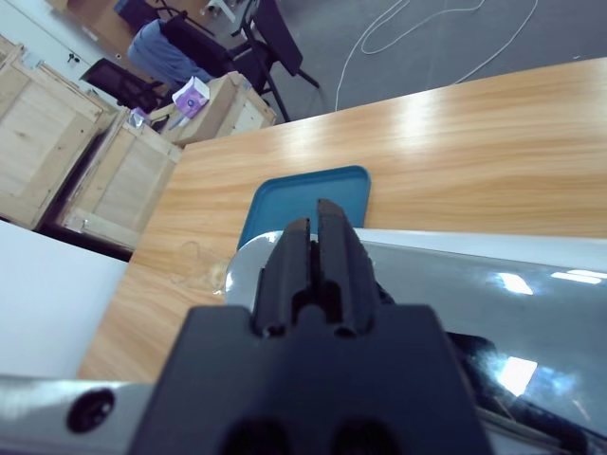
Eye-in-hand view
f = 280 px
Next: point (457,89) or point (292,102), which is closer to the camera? Point (457,89)
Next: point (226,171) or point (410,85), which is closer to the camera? Point (226,171)
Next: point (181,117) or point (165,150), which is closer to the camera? Point (165,150)
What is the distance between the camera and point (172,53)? 155 cm
